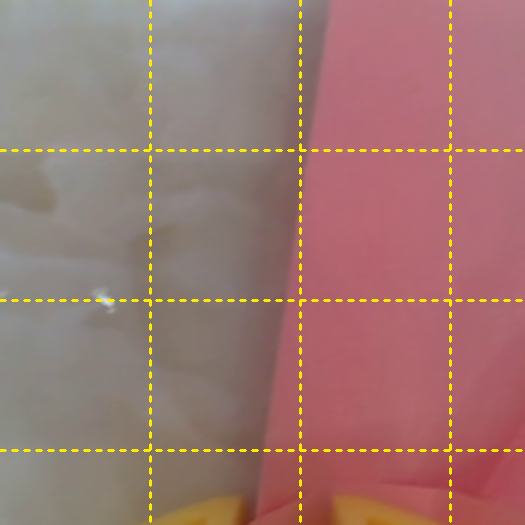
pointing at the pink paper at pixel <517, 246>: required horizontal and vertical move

3.7cm to the right, then 4.2cm up

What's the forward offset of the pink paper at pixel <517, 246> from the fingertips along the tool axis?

1.7cm

